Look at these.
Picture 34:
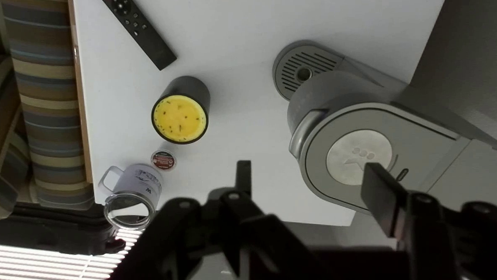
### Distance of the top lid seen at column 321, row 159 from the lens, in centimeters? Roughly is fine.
29 cm

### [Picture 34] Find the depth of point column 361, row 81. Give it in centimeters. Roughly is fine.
34 cm

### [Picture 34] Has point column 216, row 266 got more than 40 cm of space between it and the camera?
yes

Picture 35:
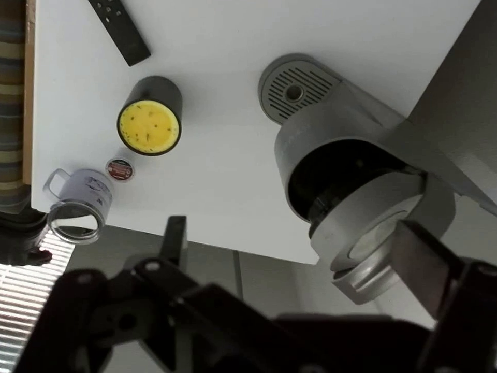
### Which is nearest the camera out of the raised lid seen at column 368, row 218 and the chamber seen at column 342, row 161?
the raised lid

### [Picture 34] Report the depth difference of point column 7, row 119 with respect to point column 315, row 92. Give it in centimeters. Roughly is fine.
34 cm

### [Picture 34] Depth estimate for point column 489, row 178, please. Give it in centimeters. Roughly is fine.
32 cm

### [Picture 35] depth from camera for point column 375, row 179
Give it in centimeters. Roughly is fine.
31 cm

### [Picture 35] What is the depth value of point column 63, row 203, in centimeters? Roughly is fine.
59 cm

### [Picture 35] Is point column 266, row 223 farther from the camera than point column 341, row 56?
yes

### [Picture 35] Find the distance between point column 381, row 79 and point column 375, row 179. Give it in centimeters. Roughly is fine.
36 cm

